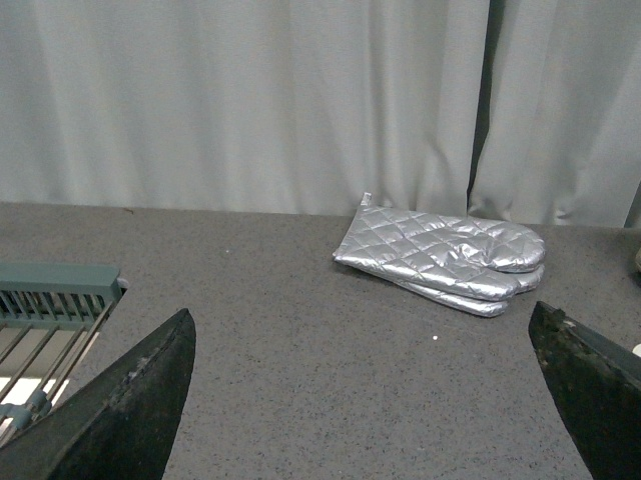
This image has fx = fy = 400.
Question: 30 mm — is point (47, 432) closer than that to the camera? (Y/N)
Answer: N

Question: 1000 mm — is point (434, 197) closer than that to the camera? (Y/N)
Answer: Y

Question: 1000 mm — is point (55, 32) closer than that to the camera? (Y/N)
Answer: Y

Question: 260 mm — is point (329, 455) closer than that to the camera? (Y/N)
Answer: N

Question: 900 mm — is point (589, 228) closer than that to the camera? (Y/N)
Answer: Y

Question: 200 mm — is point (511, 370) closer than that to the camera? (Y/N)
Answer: N

